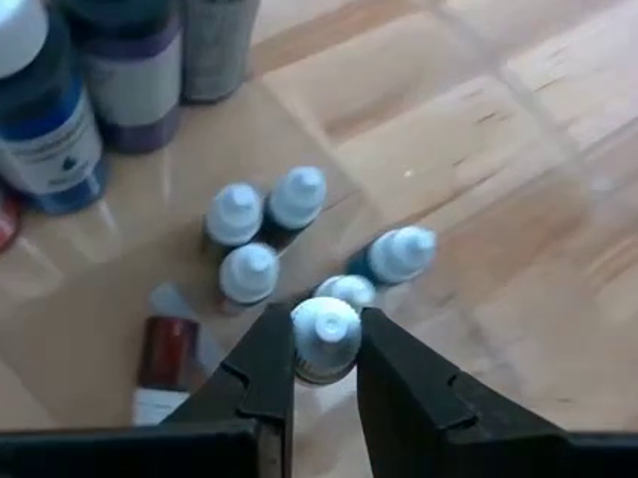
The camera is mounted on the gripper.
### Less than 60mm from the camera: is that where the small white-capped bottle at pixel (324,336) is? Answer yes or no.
no

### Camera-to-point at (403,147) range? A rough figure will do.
It's roughly 229mm from the lens.

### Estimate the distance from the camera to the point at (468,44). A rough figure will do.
I'd estimate 256mm.

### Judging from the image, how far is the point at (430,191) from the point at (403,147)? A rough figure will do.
~24mm

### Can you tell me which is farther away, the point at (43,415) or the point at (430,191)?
Farther: the point at (430,191)

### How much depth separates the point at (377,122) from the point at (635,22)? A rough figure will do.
66mm, approximately.

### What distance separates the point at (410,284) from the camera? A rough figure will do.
It's roughly 211mm from the lens.

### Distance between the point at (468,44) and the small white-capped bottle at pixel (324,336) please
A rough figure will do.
Estimated: 215mm.

